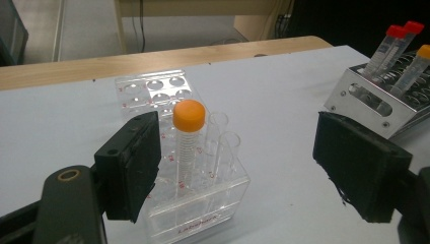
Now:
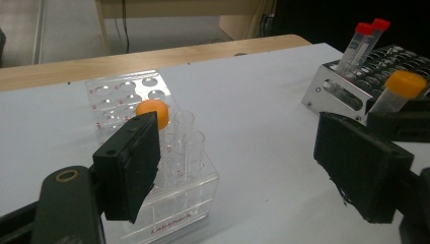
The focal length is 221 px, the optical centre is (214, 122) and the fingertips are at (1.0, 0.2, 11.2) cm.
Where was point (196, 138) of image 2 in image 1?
[229, 140]
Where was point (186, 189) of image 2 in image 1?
[217, 191]
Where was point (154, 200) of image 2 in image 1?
[186, 201]
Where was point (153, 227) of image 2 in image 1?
[181, 227]
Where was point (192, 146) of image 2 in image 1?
[224, 148]
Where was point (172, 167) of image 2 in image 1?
[203, 168]
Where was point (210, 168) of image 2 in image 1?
[240, 170]
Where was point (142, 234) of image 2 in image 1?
[170, 233]
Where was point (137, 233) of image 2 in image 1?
[166, 232]
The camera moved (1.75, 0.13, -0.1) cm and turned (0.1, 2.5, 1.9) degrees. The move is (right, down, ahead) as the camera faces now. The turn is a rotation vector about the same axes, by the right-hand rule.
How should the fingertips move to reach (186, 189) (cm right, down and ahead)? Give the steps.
In image 1: (217, 191)
Lens distortion: small
Without the rotation = (217, 191) rotated by (-0.1, -2.5, -1.9) degrees = (210, 191)
Shift in x = 210 - 186 = 24 px
Pixels from centre = 210 - 214 = -4 px
Depth = (focal length * move right - pixels from centre * move ahead) / shift = (221 * 1.75 - (-4) * (-0.1)) / 24 = (386.75 - 0.4) / 24 = 386.35 / 24 = 16.1 cm
Right of the camera = (x - centre x) * depth / focal length = (186 - 214) * 16.1 / 221 = -2.0 cm
Down from the camera = (y - centre y) * depth / focal length = (189 - 122) * 16.1 / 221 = 4.9 cm
From the fingertips = (right, down, depth) - fingertips = (-2.0, 4.9, 16.1) - (1.0, 0.2, 11.2) = (-3.0, 4.7, 4.9) cm
Would closing now pinch that exact spot? no
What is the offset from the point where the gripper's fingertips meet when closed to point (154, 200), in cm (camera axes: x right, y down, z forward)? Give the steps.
In image 1: (186, 201)
Lens distortion: small
Without the rotation = (186, 201) rotated by (-0.1, -2.5, -1.9) degrees = (179, 203)
Shift in x = 179 - 154 = 25 px
Pixels from centre = 179 - 214 = -35 px
Depth = (focal length * move right - pixels from centre * move ahead) / shift = (221 * 1.75 - (-35) * (-0.1)) / 25 = (386.75 - 3.5) / 25 = 383.25 / 25 = 15.3 cm
Right of the camera = (x - centre x) * depth / focal length = (154 - 214) * 15.3 / 221 = -4.2 cm
Down from the camera = (y - centre y) * depth / focal length = (200 - 122) * 15.3 / 221 = 5.4 cm
From the fingertips = (right, down, depth) - fingertips = (-4.2, 5.4, 15.3) - (1.0, 0.2, 11.2) = (-5.2, 5.2, 4.1) cm
Would closing now pinch that exact spot? no
